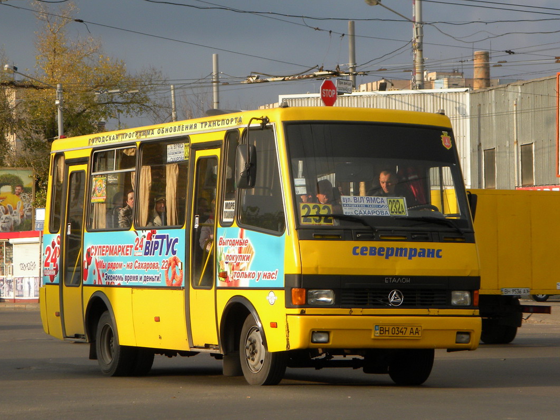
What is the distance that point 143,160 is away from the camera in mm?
12139

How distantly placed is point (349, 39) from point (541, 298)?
19.6 m

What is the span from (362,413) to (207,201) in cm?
353

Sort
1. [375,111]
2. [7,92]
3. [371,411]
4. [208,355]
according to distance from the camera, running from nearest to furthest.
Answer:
1. [371,411]
2. [375,111]
3. [208,355]
4. [7,92]

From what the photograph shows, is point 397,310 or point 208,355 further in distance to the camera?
point 208,355

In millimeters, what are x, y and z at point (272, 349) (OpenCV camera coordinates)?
(-73, 1343, 9570)

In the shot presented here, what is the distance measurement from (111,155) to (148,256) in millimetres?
1762

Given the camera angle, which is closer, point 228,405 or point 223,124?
point 228,405

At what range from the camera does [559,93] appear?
125 ft

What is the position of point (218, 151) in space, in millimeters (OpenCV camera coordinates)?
(-670, -630, 10778)

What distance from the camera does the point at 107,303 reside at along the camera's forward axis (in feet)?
40.9

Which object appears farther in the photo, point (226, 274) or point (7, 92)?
point (7, 92)

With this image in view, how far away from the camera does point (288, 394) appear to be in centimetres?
949

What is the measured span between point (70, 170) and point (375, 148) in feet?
17.3

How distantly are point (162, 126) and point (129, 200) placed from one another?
1.06 meters

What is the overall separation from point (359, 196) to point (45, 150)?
52.5m

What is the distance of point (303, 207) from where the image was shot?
31.3 feet

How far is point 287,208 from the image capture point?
957cm

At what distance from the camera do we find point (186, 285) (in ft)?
36.1

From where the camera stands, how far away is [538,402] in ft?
29.6

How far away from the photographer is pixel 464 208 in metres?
10.2

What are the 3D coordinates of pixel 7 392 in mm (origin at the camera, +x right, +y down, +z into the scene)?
(-2856, 1914, 10405)

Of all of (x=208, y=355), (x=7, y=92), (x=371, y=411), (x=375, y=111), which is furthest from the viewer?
(x=7, y=92)
